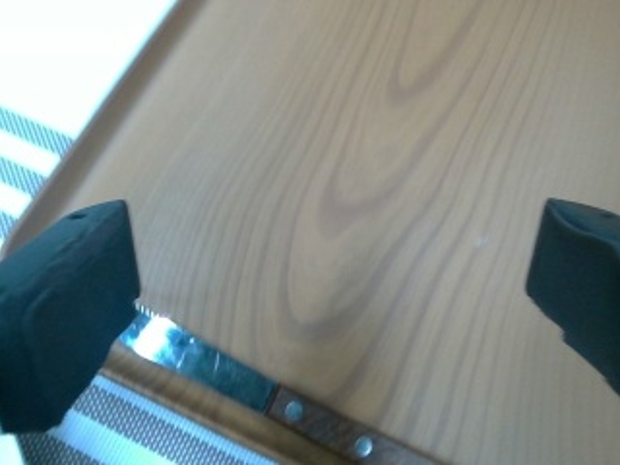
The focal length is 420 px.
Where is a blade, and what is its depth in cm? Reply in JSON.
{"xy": [155, 338], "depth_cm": 16.9}
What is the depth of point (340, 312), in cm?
17.5
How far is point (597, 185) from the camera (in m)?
0.198
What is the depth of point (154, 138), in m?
0.201
